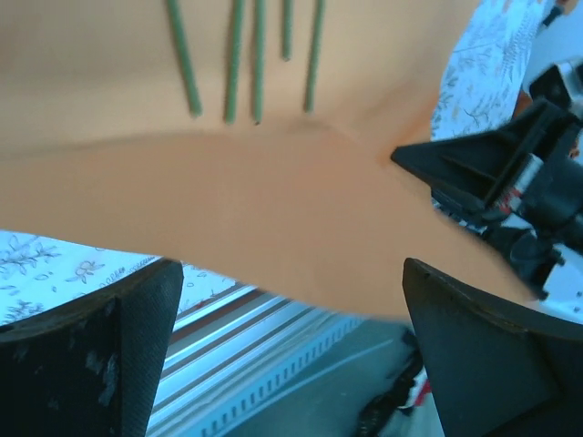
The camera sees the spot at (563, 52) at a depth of 23.1 inches.
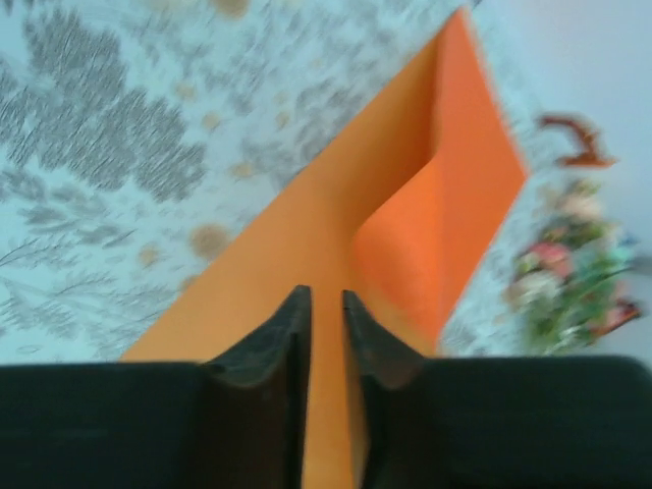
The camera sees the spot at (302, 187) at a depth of 15.1 inches.
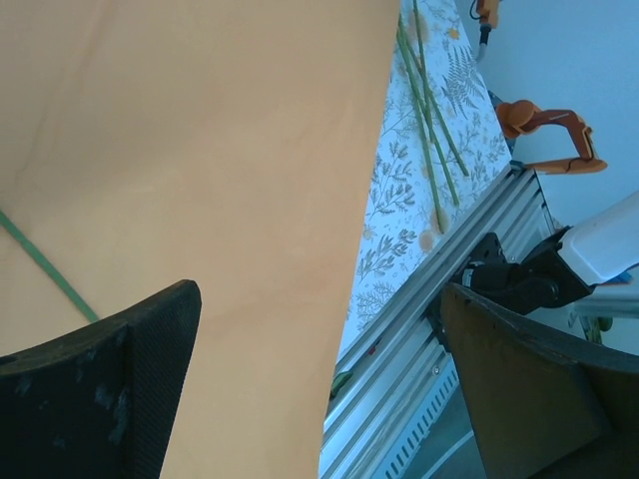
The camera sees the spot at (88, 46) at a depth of 10.7 inches.
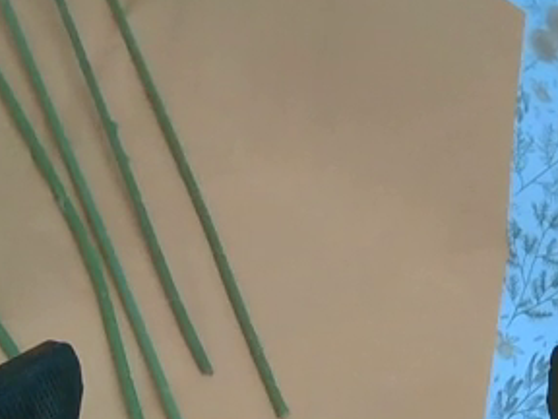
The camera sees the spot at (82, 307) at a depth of 13.7 inches.
